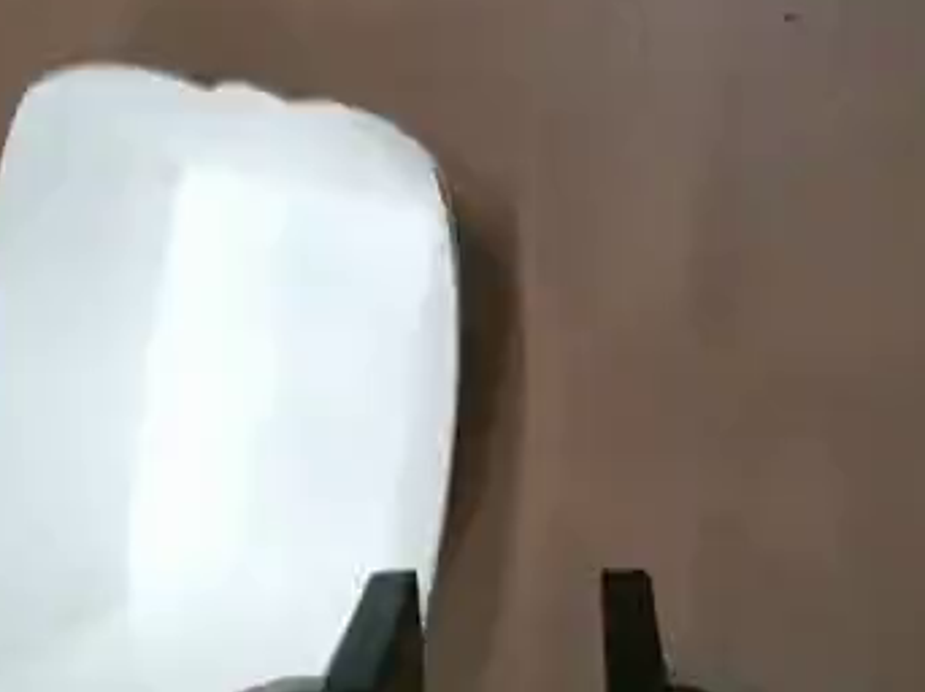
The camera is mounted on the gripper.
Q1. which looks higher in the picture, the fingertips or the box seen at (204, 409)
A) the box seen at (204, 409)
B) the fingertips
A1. A) the box seen at (204, 409)

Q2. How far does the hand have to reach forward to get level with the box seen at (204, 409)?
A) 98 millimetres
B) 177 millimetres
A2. A) 98 millimetres

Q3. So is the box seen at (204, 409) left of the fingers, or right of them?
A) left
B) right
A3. A) left

